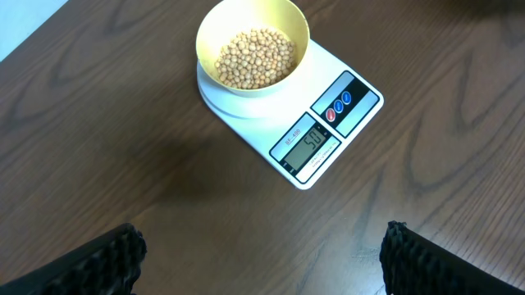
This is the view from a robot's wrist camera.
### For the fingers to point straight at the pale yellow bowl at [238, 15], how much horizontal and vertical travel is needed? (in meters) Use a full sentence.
0.030 m to the left and 0.074 m up should do it.

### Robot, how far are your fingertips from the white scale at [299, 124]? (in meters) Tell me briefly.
It's 0.231 m.

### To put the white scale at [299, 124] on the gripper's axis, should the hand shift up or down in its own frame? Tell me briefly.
The gripper should go down.

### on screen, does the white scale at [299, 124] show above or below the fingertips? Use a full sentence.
In the camera image, the white scale at [299, 124] is above the fingertips.

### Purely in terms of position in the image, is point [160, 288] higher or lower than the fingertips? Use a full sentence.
Point [160, 288] is lower in the image.

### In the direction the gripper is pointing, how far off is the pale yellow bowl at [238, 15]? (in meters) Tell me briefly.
0.274 m.

